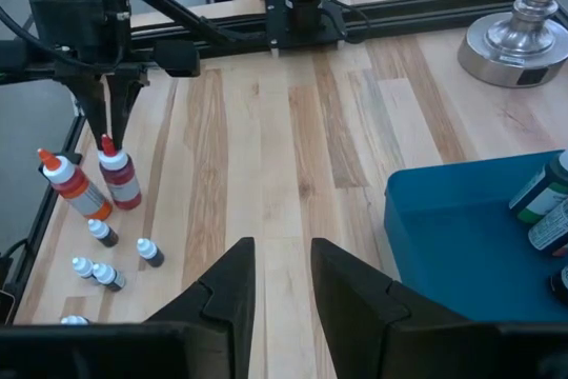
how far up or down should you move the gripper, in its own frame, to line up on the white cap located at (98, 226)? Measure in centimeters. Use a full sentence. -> The up/down offset of the white cap located at (98, 226) from the tool axis, in the gripper frame, is 11.2 cm down.
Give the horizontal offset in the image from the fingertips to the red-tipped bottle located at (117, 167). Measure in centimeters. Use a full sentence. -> The left-right offset of the red-tipped bottle located at (117, 167) with respect to the end effector is 15.0 cm left.
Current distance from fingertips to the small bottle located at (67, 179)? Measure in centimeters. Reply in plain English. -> Straight-line range from the fingertips to the small bottle located at (67, 179): 32.4 cm.
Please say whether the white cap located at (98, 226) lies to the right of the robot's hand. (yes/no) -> No.
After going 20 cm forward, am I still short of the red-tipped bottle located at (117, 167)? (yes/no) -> Yes.
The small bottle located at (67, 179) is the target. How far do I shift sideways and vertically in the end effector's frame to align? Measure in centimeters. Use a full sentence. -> Aligning the claw with the small bottle located at (67, 179) in the gripper's frame takes 20.4 cm left and 5.8 cm down.
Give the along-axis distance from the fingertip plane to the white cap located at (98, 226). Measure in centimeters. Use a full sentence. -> The forward distance from the fingertips along the approach axis to the white cap located at (98, 226) is 24.0 cm.
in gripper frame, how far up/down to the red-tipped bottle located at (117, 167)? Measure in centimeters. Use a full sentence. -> In the tool frame, the vertical correction needed to align with the red-tipped bottle located at (117, 167) is 4.6 cm down.
